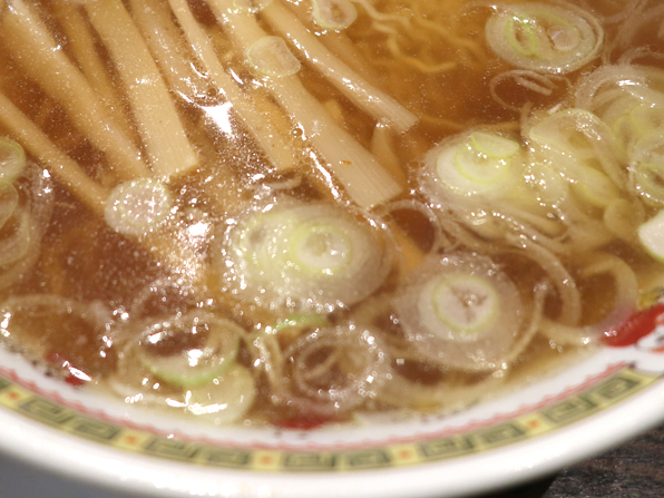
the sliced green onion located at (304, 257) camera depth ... 18.5 cm
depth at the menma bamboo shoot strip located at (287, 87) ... 21.0 cm
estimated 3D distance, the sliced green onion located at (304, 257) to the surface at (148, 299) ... 2.7 cm
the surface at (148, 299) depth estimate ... 18.1 cm
